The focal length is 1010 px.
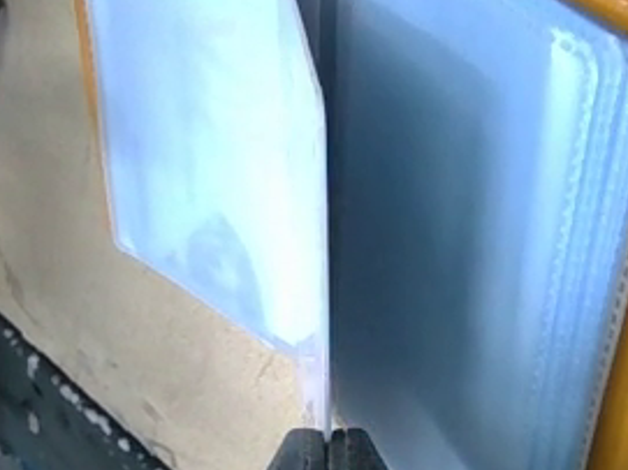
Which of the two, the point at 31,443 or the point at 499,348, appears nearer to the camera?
the point at 499,348

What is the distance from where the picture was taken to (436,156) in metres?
0.13

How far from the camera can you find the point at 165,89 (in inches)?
7.41

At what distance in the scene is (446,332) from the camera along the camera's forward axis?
136mm

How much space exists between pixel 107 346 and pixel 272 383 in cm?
7.9

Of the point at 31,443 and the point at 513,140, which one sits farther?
the point at 31,443

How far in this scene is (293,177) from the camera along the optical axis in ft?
0.54

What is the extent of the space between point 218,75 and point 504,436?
3.19 inches

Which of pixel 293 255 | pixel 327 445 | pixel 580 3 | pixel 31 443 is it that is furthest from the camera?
pixel 31 443

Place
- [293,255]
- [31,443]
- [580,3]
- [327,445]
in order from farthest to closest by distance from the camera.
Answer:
1. [31,443]
2. [293,255]
3. [327,445]
4. [580,3]

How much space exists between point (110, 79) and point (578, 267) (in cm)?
12.1

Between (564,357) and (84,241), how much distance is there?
18.3cm

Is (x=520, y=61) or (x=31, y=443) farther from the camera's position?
(x=31, y=443)

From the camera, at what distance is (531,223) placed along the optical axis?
11.4 centimetres

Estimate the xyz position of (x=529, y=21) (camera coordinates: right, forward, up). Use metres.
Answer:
(0.023, 0.110, 0.023)

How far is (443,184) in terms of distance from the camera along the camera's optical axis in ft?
0.43

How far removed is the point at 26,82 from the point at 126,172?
0.07 meters

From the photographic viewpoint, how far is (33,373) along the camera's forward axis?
1.099 feet

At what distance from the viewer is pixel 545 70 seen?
10.8cm

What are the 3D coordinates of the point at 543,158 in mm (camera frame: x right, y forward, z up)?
(25, 111, 8)

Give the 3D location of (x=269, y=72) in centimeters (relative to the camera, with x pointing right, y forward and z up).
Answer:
(-0.7, 16.3, 2.5)

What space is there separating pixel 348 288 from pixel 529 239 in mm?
47

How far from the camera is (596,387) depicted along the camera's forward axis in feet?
0.37
